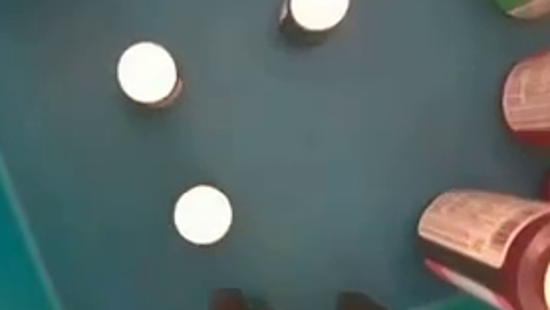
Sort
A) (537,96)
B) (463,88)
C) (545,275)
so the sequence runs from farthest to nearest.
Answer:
(463,88)
(537,96)
(545,275)

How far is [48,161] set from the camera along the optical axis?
22.5cm

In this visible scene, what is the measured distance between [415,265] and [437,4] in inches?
3.77

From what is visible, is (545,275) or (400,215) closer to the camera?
(545,275)

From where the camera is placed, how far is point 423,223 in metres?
0.235

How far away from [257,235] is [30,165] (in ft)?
0.278

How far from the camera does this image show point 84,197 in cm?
22.7

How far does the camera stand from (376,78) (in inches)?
9.47

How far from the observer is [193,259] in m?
0.232

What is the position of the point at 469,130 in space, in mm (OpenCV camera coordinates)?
(72, -9, 245)

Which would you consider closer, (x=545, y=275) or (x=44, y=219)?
(x=545, y=275)

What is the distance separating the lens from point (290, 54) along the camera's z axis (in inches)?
9.31

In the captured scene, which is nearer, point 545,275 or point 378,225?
point 545,275

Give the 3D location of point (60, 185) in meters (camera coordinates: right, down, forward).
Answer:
(-0.077, 0.011, 0.226)

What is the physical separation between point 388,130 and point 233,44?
0.064 m

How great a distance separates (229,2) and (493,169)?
115 millimetres

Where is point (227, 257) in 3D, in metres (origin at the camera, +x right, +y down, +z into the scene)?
(-0.018, 0.038, 0.233)

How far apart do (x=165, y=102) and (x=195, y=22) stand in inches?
1.26

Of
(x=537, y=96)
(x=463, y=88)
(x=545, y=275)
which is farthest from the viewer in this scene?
(x=463, y=88)

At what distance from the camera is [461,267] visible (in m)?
0.202

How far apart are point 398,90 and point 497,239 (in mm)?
76

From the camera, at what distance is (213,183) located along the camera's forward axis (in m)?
0.233

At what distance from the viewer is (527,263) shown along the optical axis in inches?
6.65
